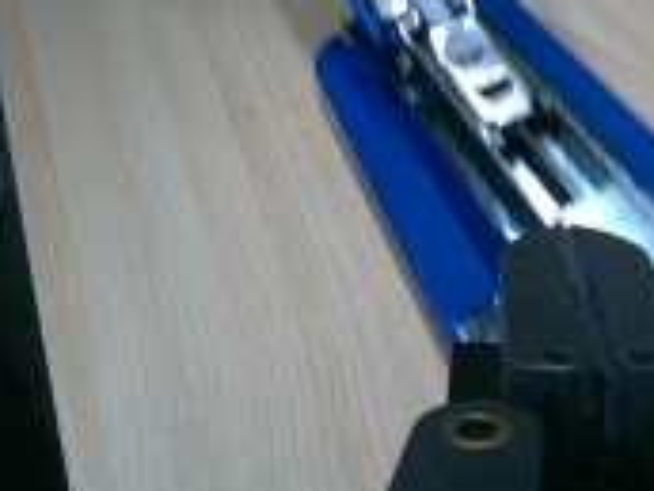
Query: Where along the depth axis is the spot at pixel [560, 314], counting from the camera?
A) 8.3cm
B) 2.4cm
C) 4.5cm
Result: A)
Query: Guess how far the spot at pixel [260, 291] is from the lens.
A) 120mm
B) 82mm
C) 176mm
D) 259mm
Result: C)
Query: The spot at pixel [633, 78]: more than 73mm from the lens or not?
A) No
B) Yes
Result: B)
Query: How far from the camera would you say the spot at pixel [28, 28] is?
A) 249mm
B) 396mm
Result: A)
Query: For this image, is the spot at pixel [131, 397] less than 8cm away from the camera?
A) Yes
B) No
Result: B)
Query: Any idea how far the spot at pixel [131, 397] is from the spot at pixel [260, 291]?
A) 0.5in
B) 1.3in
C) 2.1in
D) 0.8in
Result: B)
